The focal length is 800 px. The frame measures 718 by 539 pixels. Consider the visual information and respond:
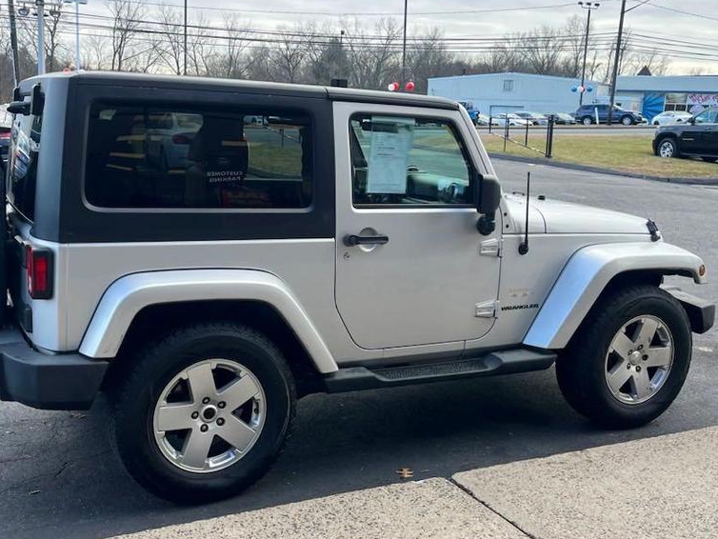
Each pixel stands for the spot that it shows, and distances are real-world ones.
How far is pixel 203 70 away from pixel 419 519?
4613 cm

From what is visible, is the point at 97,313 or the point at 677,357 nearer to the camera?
the point at 97,313

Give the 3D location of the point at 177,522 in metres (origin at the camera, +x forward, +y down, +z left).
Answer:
(3.47, 1.11, 0.80)

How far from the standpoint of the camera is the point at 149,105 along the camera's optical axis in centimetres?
339

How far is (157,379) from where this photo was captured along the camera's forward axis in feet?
11.1

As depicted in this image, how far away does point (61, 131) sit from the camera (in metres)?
3.24

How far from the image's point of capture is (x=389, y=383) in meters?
3.99

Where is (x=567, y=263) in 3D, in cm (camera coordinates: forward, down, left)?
(450, -3, -116)

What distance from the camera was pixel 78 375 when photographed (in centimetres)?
326

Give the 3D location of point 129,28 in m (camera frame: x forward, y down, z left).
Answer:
(47.10, -14.37, 13.69)

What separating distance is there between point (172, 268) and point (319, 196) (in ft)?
2.55

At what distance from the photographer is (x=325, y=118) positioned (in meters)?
3.77

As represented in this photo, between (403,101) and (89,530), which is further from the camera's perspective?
(403,101)

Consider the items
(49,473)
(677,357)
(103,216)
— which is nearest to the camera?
(103,216)

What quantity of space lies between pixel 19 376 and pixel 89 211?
2.46 feet

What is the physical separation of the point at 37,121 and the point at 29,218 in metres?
0.45

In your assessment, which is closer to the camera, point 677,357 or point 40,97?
point 40,97

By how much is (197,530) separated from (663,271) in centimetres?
302

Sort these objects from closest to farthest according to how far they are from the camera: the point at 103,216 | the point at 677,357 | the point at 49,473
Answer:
the point at 103,216, the point at 49,473, the point at 677,357

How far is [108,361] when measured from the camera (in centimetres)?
330

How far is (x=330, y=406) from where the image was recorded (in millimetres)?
4988

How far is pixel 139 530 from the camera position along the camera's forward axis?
3.35 meters

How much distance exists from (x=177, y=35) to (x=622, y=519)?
47.7 metres
